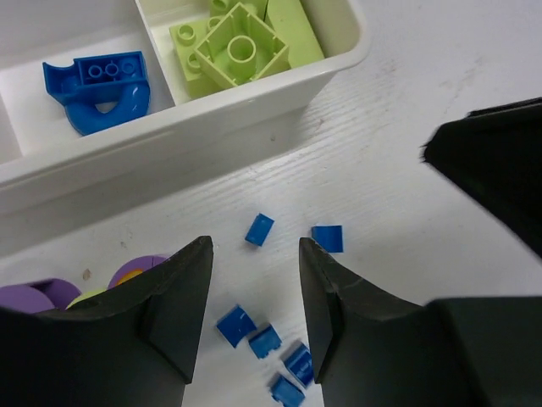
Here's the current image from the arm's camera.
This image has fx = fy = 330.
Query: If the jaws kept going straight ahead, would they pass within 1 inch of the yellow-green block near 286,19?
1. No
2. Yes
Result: 1
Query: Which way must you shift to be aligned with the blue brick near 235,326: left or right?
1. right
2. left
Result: 2
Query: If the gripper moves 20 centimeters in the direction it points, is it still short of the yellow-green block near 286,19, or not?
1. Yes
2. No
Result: 2
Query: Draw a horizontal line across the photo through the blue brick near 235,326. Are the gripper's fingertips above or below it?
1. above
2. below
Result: 1
